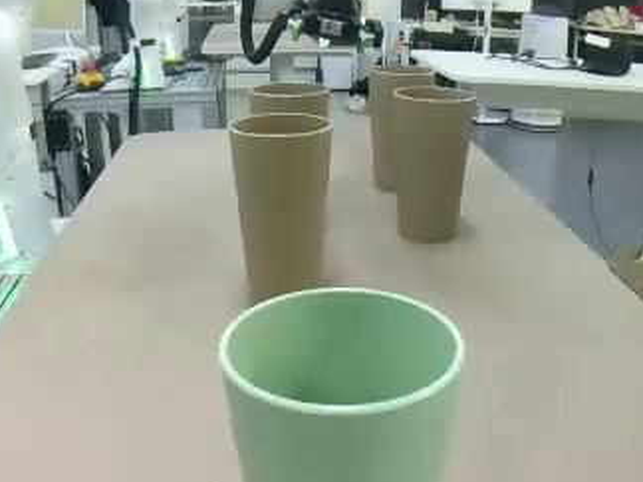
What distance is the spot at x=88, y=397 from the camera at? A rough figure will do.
Depth: 0.50 m.

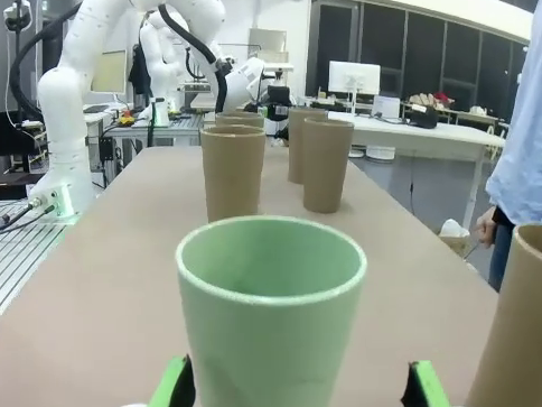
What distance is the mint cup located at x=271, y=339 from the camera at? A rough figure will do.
Depth: 0.15 m.

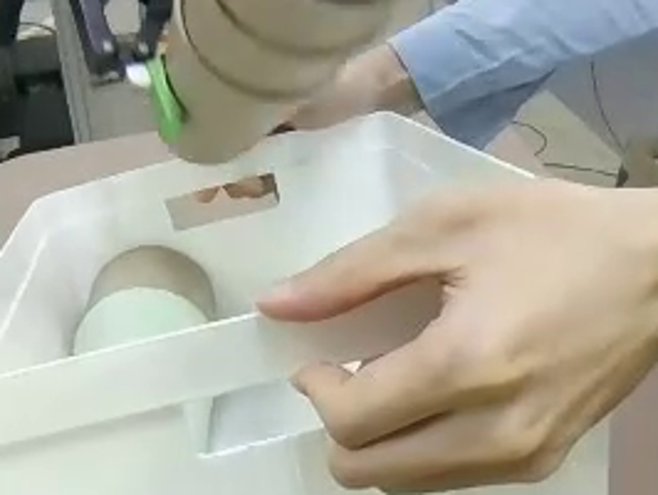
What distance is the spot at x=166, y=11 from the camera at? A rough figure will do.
Depth: 0.47 m.

